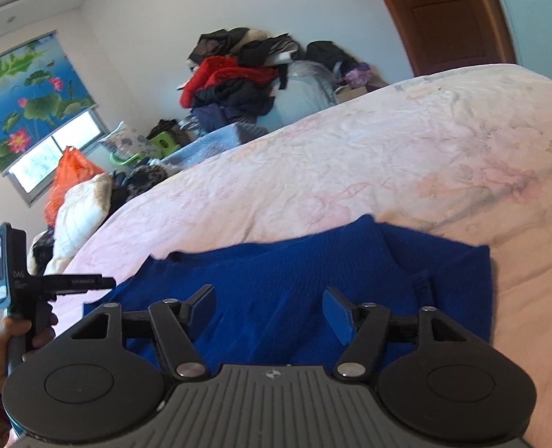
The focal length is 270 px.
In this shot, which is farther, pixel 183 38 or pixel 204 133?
pixel 183 38

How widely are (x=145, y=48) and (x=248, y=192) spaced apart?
9.058ft

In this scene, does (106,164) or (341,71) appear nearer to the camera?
(341,71)

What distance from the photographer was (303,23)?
1737mm

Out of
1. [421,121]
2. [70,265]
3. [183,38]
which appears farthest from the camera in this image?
[183,38]

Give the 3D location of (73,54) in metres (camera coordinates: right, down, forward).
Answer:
(-2.158, -1.825, 1.896)

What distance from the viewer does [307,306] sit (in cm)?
18.8

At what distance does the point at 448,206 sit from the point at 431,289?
0.324 feet

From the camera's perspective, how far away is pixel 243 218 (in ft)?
1.226

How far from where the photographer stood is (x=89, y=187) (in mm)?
857

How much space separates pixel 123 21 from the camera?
1949 mm

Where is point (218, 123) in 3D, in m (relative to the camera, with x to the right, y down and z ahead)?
(-0.361, -0.639, 1.635)

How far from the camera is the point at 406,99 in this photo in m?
0.411

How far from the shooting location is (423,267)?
0.556 feet

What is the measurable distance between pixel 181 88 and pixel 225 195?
1.965m

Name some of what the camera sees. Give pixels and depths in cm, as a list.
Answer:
- blue garment (294, 285): 21.4 cm

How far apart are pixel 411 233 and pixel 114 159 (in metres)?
2.536

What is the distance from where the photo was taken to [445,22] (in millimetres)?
1335
